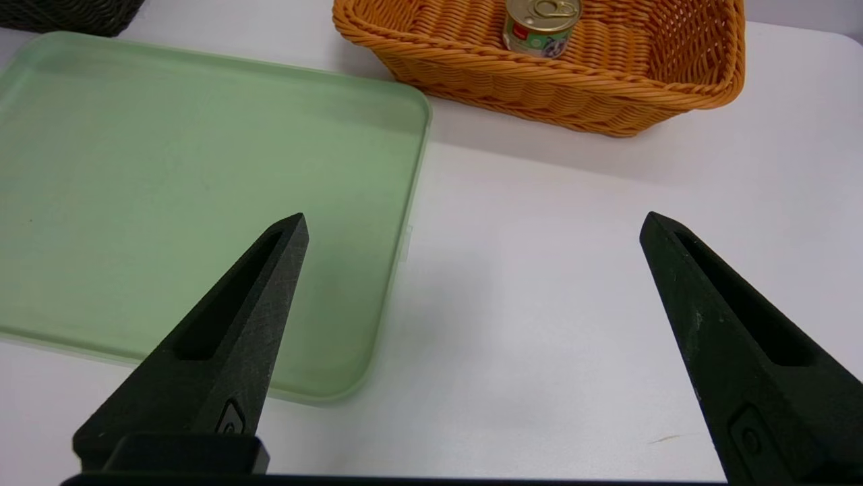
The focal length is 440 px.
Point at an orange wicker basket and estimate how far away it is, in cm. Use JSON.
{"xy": [648, 66], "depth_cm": 39.8}
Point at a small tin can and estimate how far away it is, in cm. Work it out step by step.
Location: (537, 34)
Edges: (503, 29), (572, 29)
Apparent size = 572 − 503 = 69 px
Physical size ≈ 5.8 cm
Depth = focal length × physical size ÷ apparent size = 440 × 5.8 ÷ 69 = 37.0 cm
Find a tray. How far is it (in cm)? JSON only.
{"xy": [172, 146], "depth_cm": 36.7}
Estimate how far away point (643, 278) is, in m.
0.328
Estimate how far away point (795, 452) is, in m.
0.064
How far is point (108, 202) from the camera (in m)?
0.345
